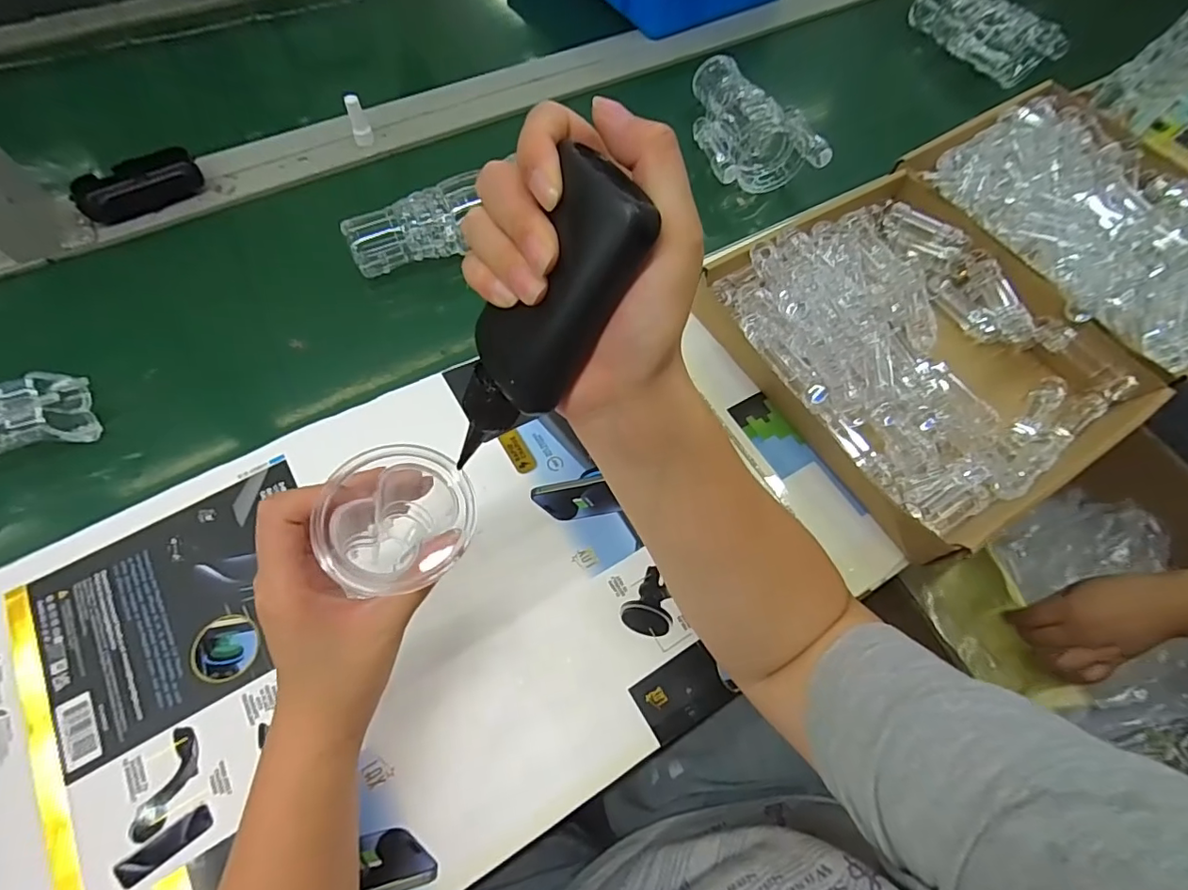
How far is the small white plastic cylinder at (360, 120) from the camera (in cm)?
58.6
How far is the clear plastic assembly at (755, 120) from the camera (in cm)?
61.6
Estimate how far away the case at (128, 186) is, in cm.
54.3
